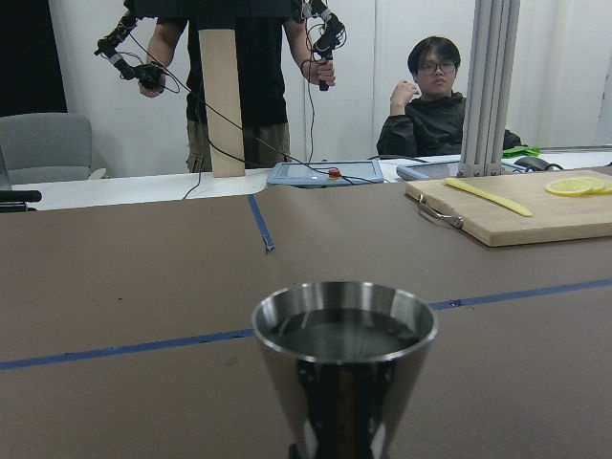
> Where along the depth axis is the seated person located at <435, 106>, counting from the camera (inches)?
Depth: 71.7 in.
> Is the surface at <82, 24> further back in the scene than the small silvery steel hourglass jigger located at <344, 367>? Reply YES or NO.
YES
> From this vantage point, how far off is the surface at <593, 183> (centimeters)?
62.2 cm.
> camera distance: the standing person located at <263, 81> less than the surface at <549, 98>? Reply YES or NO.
YES
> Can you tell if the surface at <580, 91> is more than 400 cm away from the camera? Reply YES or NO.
NO
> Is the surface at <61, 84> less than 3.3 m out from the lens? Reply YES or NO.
YES
